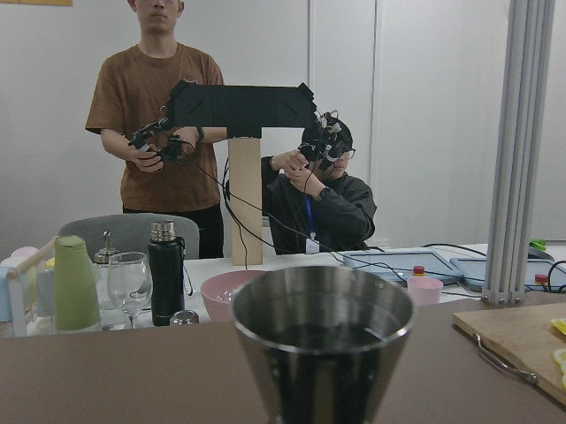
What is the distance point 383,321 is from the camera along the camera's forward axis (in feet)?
0.489

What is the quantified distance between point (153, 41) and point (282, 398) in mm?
1542

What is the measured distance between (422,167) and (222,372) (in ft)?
8.413

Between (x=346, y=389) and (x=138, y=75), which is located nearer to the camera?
(x=346, y=389)

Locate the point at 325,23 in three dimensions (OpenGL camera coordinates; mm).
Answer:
(257, 1163, -2498)

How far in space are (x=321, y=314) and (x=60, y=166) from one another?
2.511 metres

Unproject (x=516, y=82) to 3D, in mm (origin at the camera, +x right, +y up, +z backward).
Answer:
(377, 214, -665)

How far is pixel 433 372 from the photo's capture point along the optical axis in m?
0.536

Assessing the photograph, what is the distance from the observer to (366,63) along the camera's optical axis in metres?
2.602

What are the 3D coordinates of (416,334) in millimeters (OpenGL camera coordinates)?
(205, -186, -637)

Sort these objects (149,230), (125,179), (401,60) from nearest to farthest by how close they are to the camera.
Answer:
(149,230) < (125,179) < (401,60)

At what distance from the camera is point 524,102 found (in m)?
0.672

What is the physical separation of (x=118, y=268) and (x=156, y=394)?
273mm

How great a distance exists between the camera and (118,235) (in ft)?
4.450

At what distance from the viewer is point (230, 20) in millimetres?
2376

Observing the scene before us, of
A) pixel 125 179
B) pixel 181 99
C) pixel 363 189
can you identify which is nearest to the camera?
pixel 181 99

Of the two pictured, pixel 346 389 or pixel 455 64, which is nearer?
pixel 346 389

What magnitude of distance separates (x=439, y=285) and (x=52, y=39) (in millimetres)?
2292

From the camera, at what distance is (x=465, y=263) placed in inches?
48.18

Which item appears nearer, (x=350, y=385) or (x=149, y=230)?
(x=350, y=385)

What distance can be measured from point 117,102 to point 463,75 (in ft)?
7.457

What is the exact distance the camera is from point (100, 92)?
58.12 inches

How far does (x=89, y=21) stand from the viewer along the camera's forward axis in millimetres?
2198
